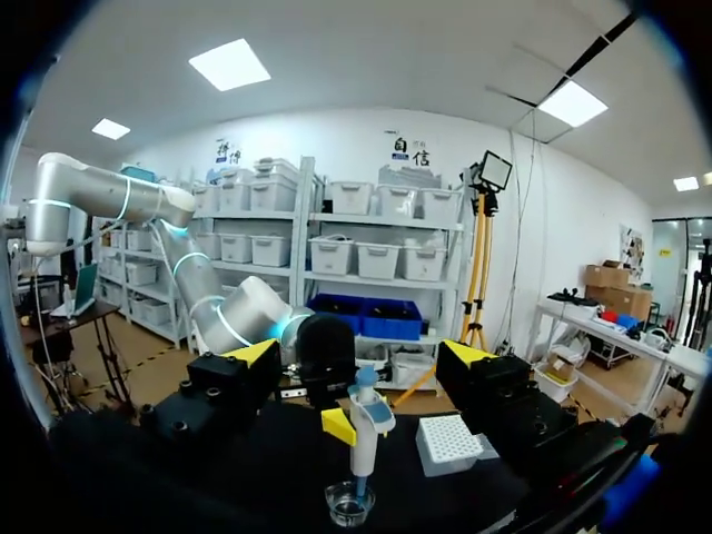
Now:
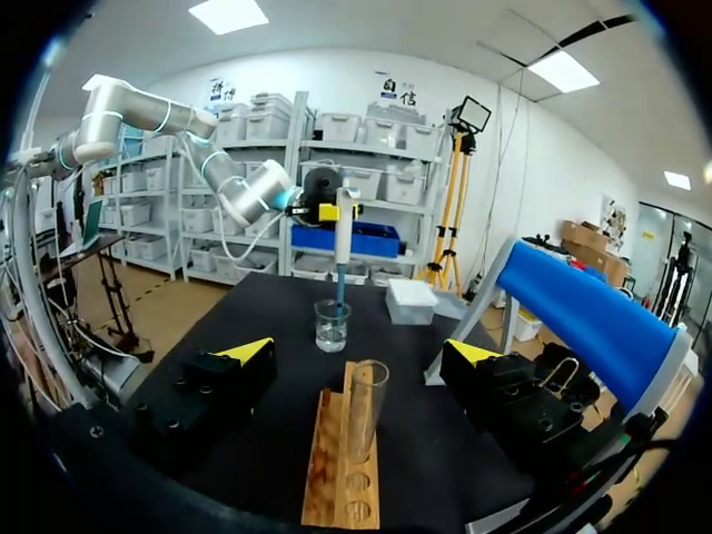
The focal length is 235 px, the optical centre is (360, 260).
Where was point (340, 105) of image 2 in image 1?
[351, 169]
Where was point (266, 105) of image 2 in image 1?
[270, 171]
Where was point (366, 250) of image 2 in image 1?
[386, 335]
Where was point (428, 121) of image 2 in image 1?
[444, 182]
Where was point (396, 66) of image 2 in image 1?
[406, 123]
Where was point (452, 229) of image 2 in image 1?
[477, 301]
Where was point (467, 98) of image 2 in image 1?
[488, 153]
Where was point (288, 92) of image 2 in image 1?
[293, 158]
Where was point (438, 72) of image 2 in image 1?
[449, 126]
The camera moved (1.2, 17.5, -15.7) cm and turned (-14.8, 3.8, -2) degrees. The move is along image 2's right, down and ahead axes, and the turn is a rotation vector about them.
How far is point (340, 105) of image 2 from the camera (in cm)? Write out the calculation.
Match in image 1: (351, 169)
Lens distortion: too large to triangulate
Depth by eye ≈ 196.7 cm
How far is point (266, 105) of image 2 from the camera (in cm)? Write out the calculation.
Match in image 1: (270, 171)
Lens distortion: too large to triangulate
Depth by eye ≈ 149.4 cm
